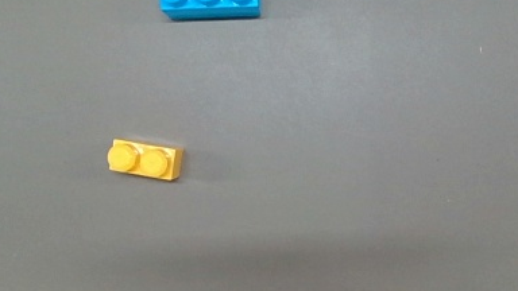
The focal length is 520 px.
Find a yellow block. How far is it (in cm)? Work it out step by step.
Location: (139, 159)
Endpoints: (108, 154), (179, 165)
Size in pixels = √((179 - 108)² + (165 - 154)²) = 72 px
Real size ≈ 6.7 cm
Depth = focal length · real size / size in pixels = 520 · 6.7 / 72 = 48.4 cm
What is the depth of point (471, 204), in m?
0.547
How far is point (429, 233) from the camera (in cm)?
55.0
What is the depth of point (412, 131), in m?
0.541
